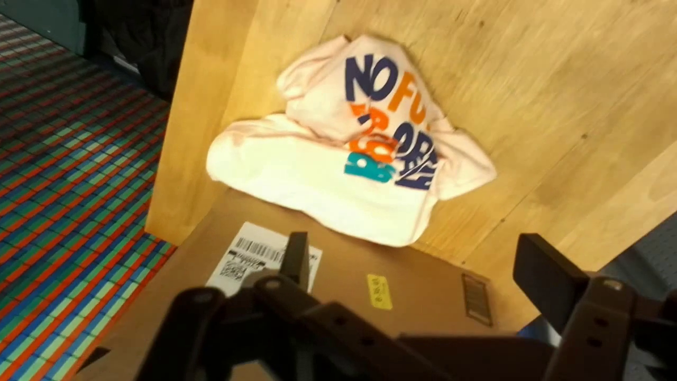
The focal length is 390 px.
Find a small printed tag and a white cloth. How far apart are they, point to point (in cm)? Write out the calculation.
Small printed tag: pixel (379, 291), depth ≈ 47.9 cm
White cloth: pixel (358, 159), depth ≈ 45.2 cm
Difference across the image ≈ 16.4 cm
Depth difference = 47.9 - 45.2 = 2.7 cm
Total distance = sqrt(difference across the image^2 + depth difference^2) = sqrt(16.4^2 + 2.7^2) = 16.6 cm
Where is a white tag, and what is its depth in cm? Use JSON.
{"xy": [255, 253], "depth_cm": 44.2}
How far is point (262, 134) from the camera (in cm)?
47.6
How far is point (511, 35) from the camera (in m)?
0.39
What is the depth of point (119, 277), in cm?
74.7
